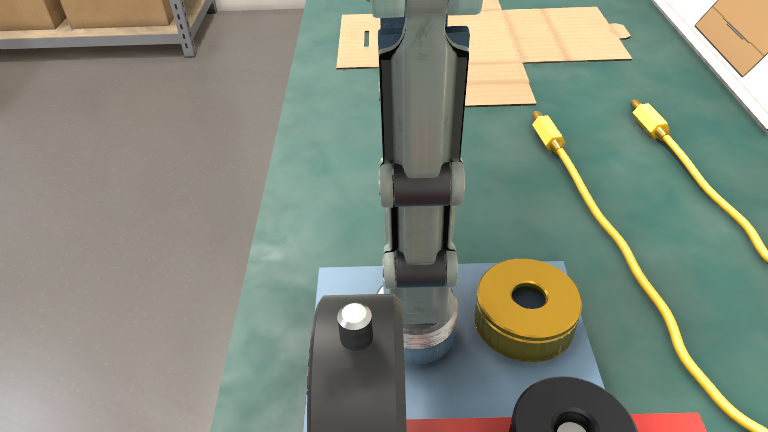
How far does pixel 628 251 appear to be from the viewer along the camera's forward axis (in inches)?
13.71

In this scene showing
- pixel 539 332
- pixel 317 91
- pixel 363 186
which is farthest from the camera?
pixel 317 91

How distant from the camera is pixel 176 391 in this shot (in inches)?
47.49

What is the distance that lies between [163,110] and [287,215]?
1.804m

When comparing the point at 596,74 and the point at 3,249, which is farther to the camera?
the point at 3,249

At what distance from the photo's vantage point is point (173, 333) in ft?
4.316

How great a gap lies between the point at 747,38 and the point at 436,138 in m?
0.437

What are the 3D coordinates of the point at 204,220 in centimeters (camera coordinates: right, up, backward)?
(-48.0, -1.2, -159.3)

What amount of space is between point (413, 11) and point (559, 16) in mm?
512

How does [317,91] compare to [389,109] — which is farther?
[317,91]

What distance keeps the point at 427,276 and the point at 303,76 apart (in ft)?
1.175

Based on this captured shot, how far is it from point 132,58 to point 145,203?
3.053 ft

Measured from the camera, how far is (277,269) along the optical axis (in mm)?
352

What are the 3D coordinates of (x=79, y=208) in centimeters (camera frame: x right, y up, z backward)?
(-84.2, 2.1, -164.6)

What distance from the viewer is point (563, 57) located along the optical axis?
1.752ft

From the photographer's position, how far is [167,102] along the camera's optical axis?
2.057m

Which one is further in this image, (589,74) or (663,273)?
(589,74)

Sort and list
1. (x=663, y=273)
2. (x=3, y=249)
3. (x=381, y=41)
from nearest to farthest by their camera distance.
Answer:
1. (x=381, y=41)
2. (x=663, y=273)
3. (x=3, y=249)

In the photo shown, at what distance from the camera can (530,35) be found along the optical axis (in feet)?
1.866

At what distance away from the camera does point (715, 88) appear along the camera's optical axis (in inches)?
19.31

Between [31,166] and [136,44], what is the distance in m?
0.697

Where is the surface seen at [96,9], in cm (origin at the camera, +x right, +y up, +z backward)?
(-108.3, 77.8, -224.2)

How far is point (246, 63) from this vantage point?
225.4cm
